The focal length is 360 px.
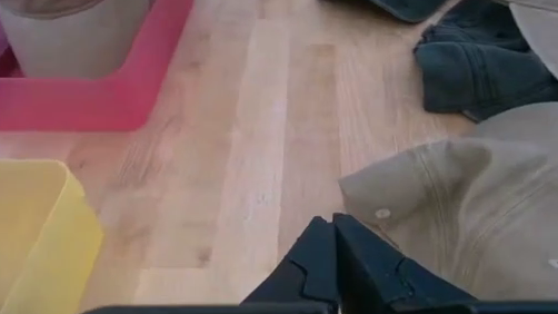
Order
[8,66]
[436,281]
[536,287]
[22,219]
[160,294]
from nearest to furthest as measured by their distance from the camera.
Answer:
[436,281] → [536,287] → [160,294] → [22,219] → [8,66]

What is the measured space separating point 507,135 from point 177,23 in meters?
0.346

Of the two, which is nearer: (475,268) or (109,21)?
(475,268)

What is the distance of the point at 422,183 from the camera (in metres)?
0.218

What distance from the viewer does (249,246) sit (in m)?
0.258

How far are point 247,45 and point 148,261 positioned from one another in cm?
25.2

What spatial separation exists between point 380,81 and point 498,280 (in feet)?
0.726

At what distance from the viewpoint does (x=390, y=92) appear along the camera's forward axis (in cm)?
34.2

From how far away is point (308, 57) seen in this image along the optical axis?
0.384 meters

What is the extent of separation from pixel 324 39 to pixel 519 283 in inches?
12.03

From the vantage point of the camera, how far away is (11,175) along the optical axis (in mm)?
243

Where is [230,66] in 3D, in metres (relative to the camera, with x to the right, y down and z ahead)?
(-0.051, -0.096, 0.383)

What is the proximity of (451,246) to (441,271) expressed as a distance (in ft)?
0.063

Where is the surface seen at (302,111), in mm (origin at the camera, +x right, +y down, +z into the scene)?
(23, -42, 335)

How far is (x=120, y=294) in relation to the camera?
245mm

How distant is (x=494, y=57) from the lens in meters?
0.289

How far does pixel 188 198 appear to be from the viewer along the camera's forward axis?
287 mm

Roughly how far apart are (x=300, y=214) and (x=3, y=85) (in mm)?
256

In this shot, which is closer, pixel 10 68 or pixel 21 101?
pixel 21 101

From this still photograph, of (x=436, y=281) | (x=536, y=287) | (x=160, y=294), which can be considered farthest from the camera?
(x=160, y=294)

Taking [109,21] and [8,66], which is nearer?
[109,21]

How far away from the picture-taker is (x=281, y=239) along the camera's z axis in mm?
260

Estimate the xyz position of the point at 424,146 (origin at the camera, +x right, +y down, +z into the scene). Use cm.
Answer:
(9.2, -0.7, 22.3)
